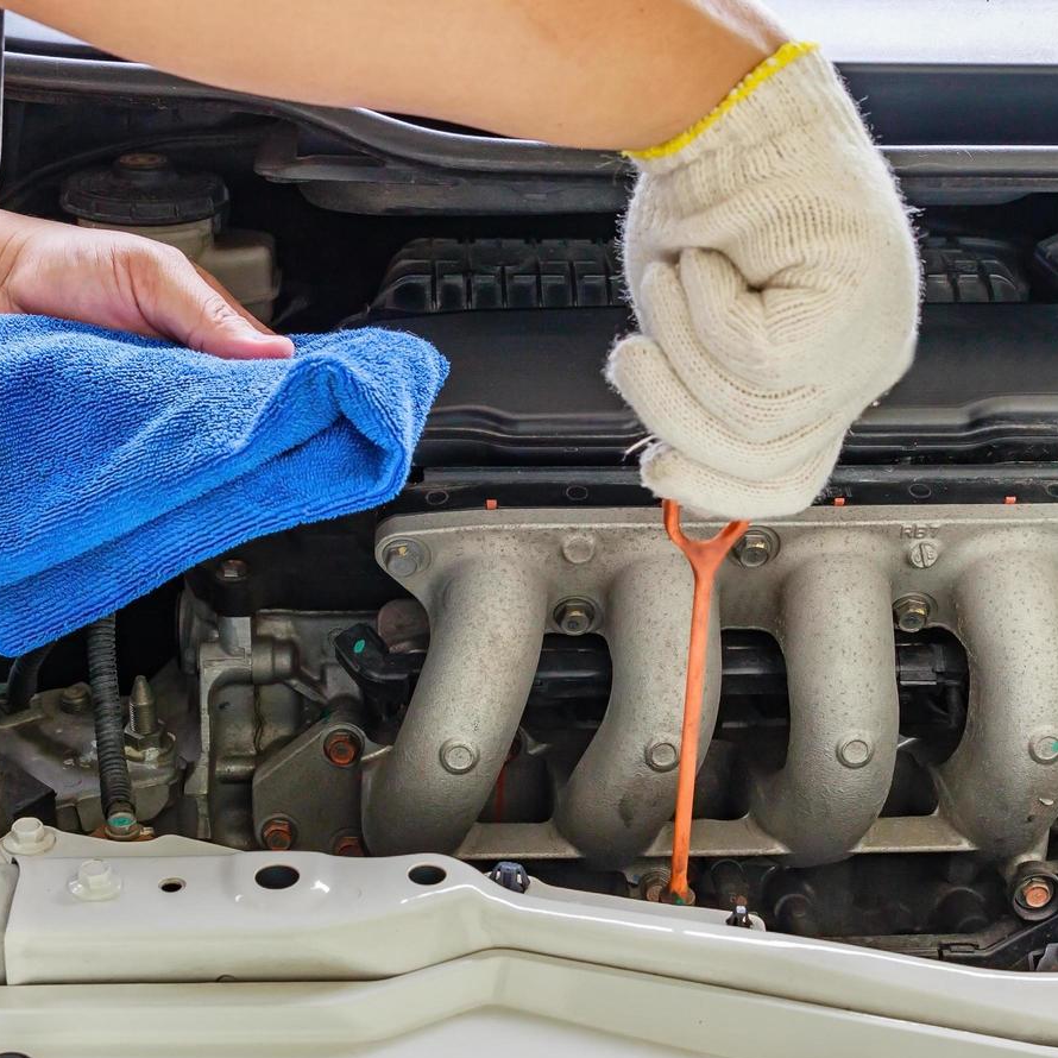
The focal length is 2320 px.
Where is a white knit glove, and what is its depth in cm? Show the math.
Pixel: (764, 290)
Edges: (730, 514), (804, 45)
Size in pixels = √((804 - 730)² + (514 - 45)²) = 475 px
Actual size ≈ 20.5 cm
Distance from the camera = focal length · actual size / size in pixels = 2320 · 20.5 / 475 = 100.1 cm
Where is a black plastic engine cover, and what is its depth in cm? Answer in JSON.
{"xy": [917, 420], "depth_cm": 125.9}
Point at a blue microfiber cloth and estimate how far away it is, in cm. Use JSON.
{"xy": [142, 457], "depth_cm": 107.0}
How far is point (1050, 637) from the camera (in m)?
1.26
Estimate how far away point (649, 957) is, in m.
1.11
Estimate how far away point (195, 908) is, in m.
1.10
